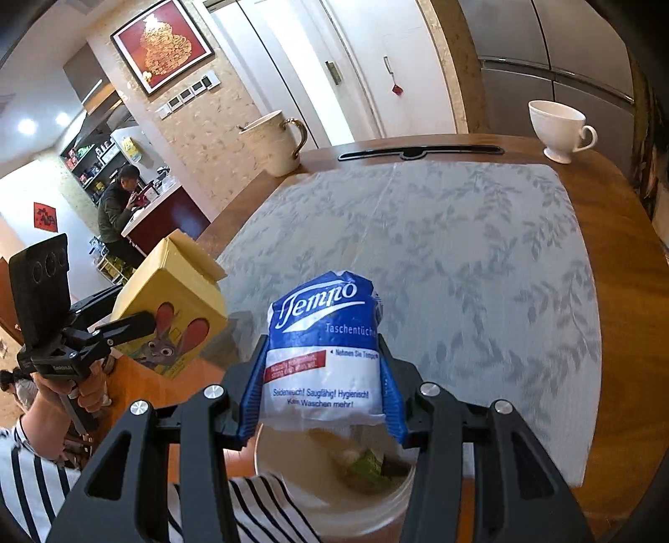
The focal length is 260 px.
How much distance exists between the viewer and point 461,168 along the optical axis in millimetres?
257

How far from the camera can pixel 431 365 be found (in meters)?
0.148

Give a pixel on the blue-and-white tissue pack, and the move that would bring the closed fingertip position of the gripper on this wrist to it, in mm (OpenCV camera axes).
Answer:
(324, 354), offset (-1, -11, -41)

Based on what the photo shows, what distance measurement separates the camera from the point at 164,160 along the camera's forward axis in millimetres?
1328

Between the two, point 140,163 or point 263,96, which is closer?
point 263,96

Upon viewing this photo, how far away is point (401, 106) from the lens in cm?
129.7

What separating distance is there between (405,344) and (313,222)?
7.46 inches

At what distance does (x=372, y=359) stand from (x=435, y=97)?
150.2 centimetres

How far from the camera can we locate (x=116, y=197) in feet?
5.055

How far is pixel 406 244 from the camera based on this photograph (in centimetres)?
22.0

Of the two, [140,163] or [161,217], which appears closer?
[161,217]

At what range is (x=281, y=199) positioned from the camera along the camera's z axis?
376 millimetres

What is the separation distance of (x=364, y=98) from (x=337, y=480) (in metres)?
1.978

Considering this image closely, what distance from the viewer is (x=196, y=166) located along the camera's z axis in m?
1.448

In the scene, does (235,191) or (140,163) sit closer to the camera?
(235,191)

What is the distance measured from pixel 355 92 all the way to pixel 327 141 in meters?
0.465

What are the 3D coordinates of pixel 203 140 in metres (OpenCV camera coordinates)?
(-0.786, -0.934, 1.360)

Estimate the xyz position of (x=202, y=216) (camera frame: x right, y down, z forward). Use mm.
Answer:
(-901, -491, 1713)
